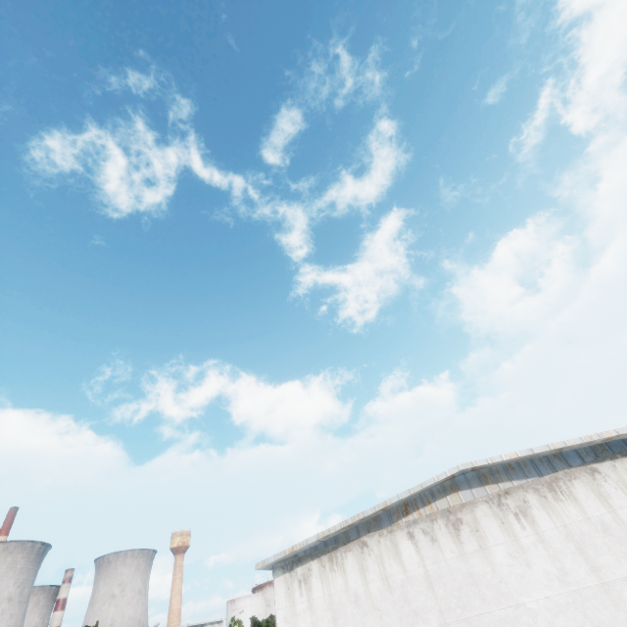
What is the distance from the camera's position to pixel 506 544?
9.89 metres

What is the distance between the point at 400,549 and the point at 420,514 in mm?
1331

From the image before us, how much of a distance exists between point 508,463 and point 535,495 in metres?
1.08

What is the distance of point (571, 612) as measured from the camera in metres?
8.56

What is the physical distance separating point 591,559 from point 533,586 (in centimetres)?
179

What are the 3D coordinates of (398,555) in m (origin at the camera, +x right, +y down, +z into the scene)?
(2.94, 8.40, 10.86)

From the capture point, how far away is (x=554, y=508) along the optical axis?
9.88 m

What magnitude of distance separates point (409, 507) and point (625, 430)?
290 inches

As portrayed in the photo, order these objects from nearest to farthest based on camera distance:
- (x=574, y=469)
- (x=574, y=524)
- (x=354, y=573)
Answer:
(x=574, y=524), (x=574, y=469), (x=354, y=573)

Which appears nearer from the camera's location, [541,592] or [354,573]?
[541,592]

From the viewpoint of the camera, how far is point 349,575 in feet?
36.5

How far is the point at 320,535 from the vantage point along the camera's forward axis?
1170 cm

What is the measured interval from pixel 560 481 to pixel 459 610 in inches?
201

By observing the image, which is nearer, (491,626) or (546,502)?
(491,626)

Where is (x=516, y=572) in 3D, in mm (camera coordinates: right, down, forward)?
(6120, 7801, 9438)

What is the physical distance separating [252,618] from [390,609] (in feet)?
172

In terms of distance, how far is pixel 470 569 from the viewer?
390 inches

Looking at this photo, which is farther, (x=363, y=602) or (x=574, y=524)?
(x=363, y=602)

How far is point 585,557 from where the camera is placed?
9031 millimetres

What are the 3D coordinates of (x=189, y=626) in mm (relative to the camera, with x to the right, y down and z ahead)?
(-21211, 53572, 53656)

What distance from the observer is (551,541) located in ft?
31.2

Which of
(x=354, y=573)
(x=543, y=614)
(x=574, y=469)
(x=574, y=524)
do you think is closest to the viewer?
(x=543, y=614)

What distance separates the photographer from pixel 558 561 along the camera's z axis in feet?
30.2
